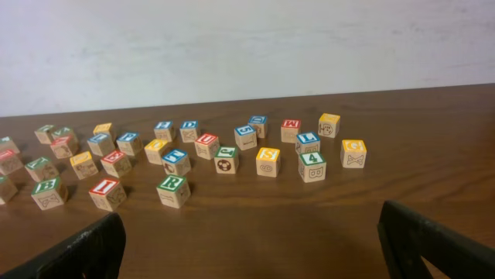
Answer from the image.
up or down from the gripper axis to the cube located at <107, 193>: down
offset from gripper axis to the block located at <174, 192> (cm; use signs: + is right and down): [-9.1, 12.3]
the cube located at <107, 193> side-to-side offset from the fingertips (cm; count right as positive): -18.2
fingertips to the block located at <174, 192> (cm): 24.2
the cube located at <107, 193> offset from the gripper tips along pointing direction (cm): 19.5
